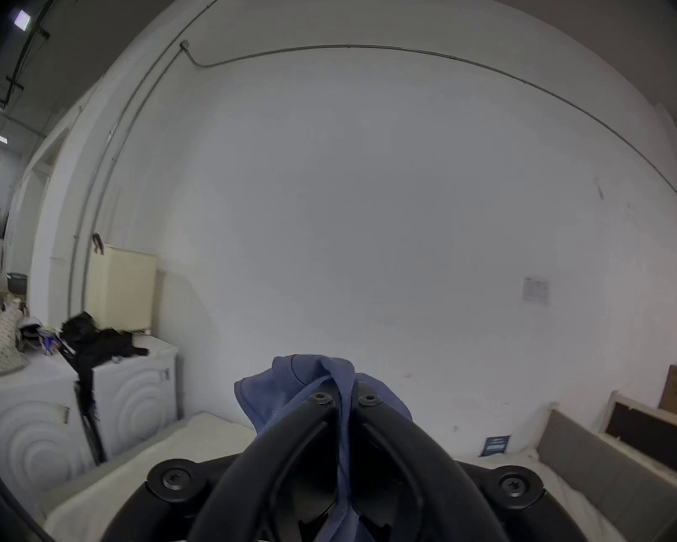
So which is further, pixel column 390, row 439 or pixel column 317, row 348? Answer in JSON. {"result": "pixel column 317, row 348"}
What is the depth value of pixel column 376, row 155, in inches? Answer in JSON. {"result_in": 46}
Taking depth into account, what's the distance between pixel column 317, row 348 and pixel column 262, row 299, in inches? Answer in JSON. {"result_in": 15}
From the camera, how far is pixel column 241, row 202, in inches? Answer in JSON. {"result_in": 49}
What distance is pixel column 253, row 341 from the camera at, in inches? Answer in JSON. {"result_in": 46}
